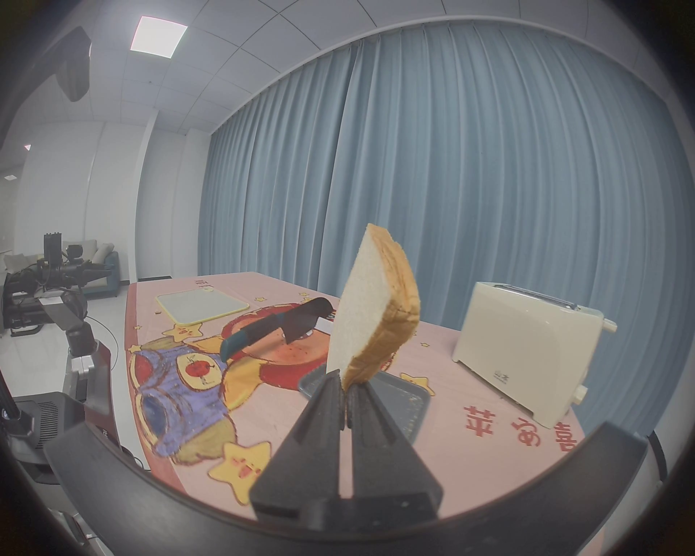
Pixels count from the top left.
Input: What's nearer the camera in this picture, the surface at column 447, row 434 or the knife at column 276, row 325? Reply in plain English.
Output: Looking at the surface at column 447, row 434 and the knife at column 276, row 325, the camera sits closer to the surface at column 447, row 434.
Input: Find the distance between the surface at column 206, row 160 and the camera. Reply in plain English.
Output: The z-distance from the camera to the surface at column 206, row 160 is 2651 millimetres.
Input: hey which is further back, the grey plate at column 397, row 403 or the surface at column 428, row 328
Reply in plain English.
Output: Between the grey plate at column 397, row 403 and the surface at column 428, row 328, the one lying at greater depth is the surface at column 428, row 328.
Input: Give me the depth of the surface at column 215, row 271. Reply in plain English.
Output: The surface at column 215, row 271 sits 2435 millimetres from the camera.
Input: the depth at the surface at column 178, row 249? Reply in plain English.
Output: The distance from the camera to the surface at column 178, row 249 comes out to 2630 millimetres.
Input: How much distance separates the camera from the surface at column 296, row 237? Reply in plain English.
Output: Along the camera's viewing axis, the surface at column 296, row 237 is 1407 millimetres out.
